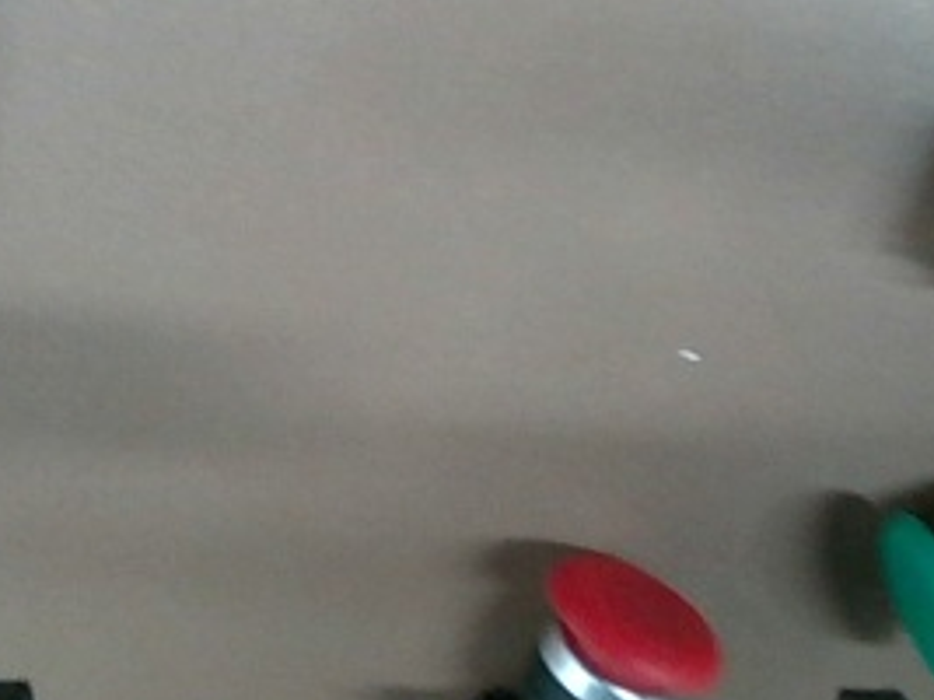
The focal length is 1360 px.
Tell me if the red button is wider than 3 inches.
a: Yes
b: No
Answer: b
